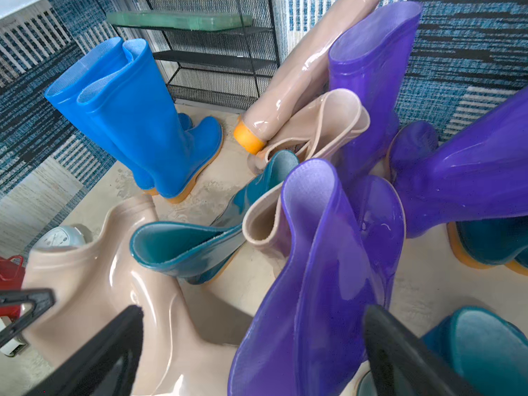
[request] How much farther forward along the gripper's axis is the tall purple rain boot at [517, 165] than the fingertips in cm? No need to be exact.
[reply] 16cm
[request] Relative to the gripper, is the tall purple rain boot at [517, 165] on the left?
[reply] no
